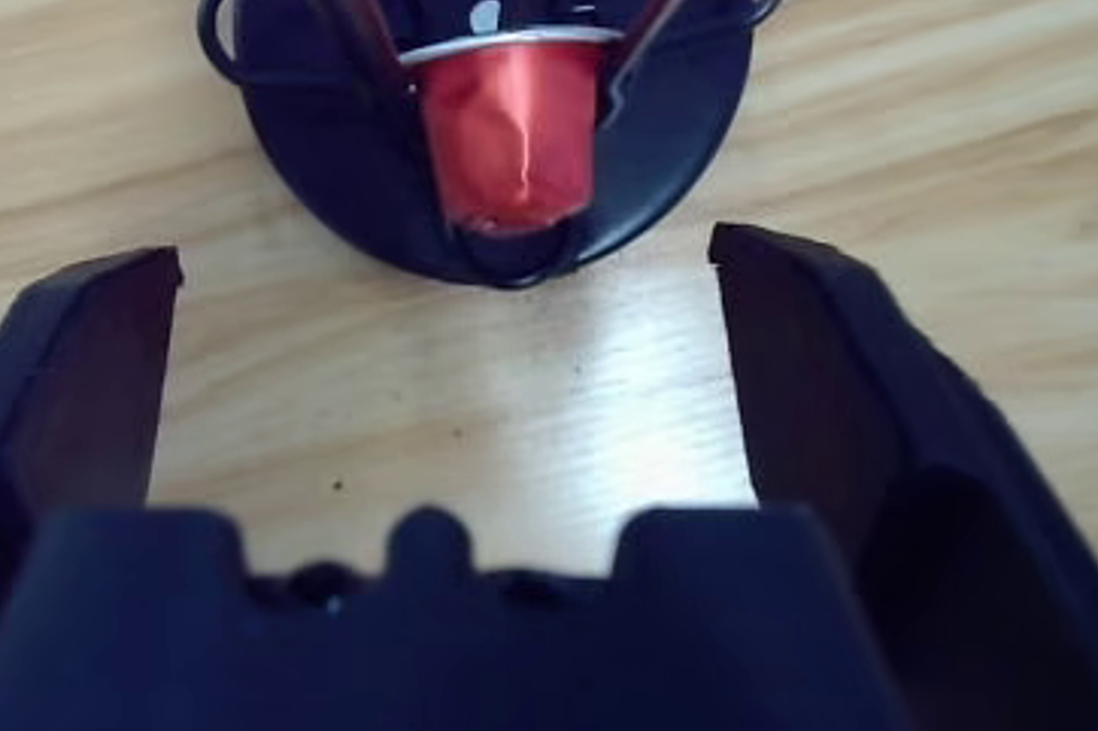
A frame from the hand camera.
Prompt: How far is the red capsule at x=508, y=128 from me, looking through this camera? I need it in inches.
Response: 5.3 in

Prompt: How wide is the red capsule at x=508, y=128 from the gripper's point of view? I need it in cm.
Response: 2.8 cm

